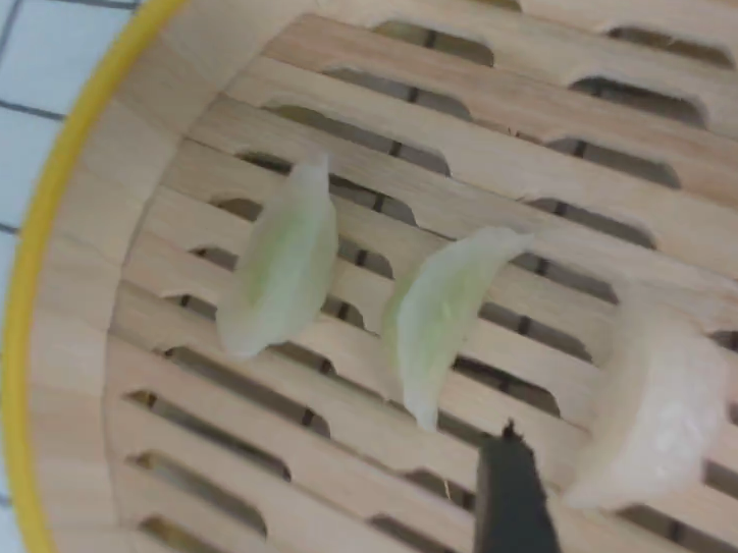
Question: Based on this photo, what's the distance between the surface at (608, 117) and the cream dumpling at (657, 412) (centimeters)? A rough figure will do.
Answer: roughly 7 cm

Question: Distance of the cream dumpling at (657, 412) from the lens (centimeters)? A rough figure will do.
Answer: Its depth is about 20 cm.

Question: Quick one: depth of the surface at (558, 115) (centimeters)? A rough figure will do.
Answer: 23 cm, roughly.

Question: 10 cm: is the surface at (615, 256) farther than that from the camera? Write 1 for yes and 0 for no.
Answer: 1

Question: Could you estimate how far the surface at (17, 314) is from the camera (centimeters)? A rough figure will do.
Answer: 21 cm, roughly.

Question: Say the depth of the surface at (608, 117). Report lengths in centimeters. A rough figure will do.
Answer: The surface at (608, 117) sits about 23 cm away.

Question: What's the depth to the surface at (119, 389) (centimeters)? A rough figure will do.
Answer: I'd say 24 cm.

